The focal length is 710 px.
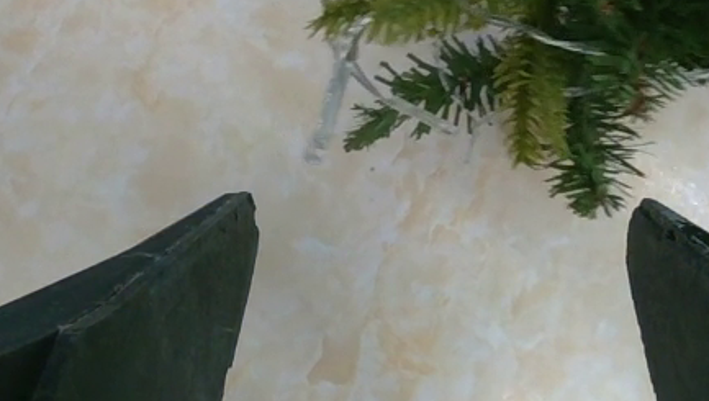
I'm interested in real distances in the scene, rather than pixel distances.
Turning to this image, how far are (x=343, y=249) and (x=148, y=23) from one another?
0.23 meters

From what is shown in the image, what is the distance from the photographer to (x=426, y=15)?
0.17m

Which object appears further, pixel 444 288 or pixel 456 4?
pixel 444 288

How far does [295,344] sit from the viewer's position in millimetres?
480

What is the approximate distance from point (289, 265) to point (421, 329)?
99 mm

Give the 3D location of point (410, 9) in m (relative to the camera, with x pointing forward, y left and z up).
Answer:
(0.163, -0.013, 0.045)

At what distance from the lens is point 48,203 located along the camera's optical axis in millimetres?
526

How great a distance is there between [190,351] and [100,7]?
492 millimetres

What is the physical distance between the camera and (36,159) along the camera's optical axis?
1.752ft

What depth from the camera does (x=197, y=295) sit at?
122 millimetres

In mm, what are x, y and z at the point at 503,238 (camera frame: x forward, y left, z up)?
(472, -101, -25)

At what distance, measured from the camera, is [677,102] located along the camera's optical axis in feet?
1.54

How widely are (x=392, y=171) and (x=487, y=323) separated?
12.0 cm

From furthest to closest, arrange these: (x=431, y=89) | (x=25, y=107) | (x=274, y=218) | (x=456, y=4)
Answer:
(x=25, y=107) > (x=274, y=218) > (x=431, y=89) > (x=456, y=4)

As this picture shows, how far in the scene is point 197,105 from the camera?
52.4cm

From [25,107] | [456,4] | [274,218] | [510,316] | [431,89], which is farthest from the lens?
[25,107]

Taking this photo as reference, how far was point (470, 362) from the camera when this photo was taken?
460 mm

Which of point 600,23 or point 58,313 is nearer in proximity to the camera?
point 58,313

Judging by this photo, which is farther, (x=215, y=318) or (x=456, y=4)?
(x=456, y=4)

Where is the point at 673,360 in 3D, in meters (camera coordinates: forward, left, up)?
(0.116, -0.054, -0.027)

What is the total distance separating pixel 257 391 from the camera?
0.48 meters

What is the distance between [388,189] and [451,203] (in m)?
0.04

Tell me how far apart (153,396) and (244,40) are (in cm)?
44.9
